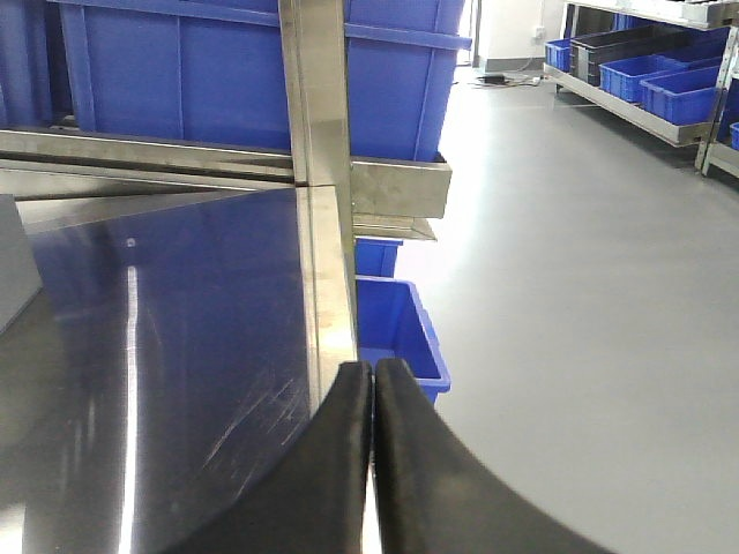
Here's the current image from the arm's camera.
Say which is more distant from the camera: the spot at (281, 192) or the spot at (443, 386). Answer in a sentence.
The spot at (443, 386) sits farther back.
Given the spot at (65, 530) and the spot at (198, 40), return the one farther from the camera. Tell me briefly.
The spot at (198, 40), by depth.
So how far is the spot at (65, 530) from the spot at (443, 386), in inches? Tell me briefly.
Approximately 29.8 in.
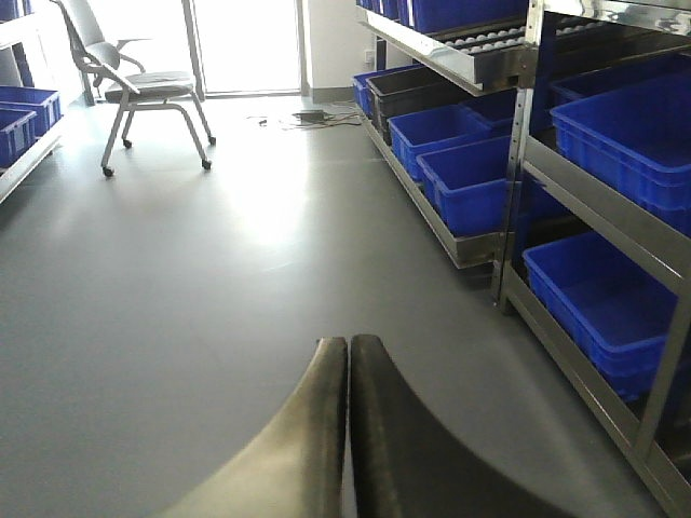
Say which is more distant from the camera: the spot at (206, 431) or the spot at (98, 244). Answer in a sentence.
The spot at (98, 244) sits farther back.
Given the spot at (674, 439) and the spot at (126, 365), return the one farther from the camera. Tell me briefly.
The spot at (126, 365), by depth.
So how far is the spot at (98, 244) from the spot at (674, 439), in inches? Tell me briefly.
Approximately 81.3 in.
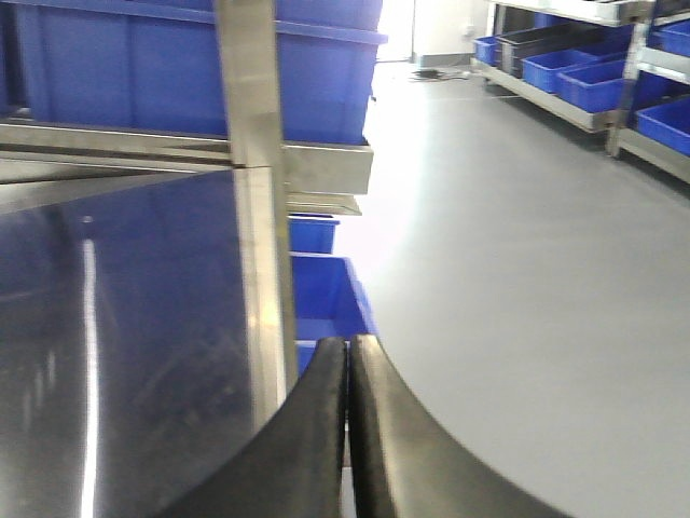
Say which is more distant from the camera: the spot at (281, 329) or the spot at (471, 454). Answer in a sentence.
The spot at (281, 329) sits farther back.
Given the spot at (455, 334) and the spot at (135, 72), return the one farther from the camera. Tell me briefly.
The spot at (455, 334), by depth.
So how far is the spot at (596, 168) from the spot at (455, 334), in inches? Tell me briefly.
Approximately 66.5 in.
